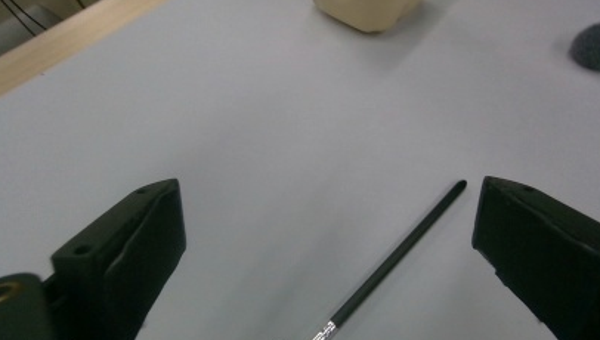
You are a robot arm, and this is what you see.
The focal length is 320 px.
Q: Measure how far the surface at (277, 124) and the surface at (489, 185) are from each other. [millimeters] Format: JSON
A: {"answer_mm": 161}
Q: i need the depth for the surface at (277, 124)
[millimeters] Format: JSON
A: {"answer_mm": 228}
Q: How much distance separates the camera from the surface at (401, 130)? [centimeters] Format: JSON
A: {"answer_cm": 21.9}
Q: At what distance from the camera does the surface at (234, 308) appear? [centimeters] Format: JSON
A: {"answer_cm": 16.9}
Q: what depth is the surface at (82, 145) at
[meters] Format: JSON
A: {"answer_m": 0.229}
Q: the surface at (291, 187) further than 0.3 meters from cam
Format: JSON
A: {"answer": false}
